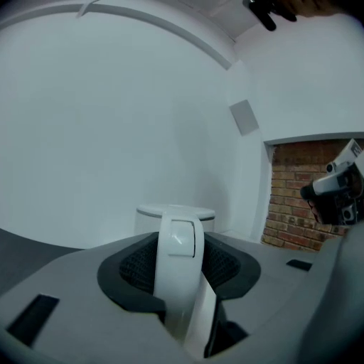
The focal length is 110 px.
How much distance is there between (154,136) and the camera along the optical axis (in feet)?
1.287

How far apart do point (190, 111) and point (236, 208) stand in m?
0.662

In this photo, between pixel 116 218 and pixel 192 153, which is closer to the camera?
pixel 116 218

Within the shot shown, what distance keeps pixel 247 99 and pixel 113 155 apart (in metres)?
0.802

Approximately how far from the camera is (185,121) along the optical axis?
463 mm

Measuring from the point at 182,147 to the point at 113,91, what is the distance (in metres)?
0.362

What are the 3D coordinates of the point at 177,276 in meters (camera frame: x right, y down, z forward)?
(-0.002, 0.076, 0.070)

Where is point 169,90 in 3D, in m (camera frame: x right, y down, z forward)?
(-0.053, -0.424, 0.407)

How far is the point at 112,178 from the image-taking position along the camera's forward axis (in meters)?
0.323

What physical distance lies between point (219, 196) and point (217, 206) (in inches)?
2.55

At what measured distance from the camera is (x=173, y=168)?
44.5 centimetres

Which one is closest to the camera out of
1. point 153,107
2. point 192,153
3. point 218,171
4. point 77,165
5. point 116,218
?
point 77,165

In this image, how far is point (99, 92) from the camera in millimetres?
259

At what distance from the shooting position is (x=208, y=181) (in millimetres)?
558

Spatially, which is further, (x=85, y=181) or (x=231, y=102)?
(x=231, y=102)

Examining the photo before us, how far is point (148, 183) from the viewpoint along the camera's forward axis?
15.52 inches

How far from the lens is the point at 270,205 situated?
657mm
